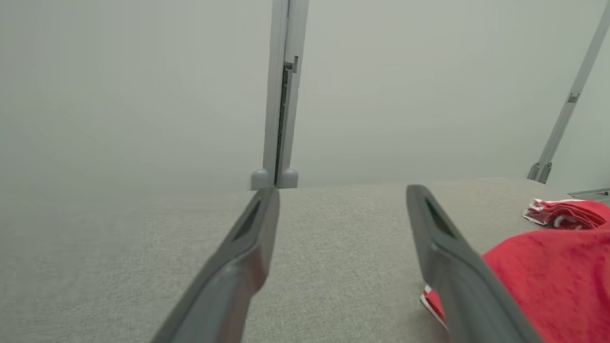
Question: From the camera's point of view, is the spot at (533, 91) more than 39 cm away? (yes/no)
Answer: Yes

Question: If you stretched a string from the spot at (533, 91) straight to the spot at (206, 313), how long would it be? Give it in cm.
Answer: 118.8 cm

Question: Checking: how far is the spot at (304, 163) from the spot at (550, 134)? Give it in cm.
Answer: 93.4 cm

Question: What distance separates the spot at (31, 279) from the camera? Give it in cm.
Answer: 27.1 cm

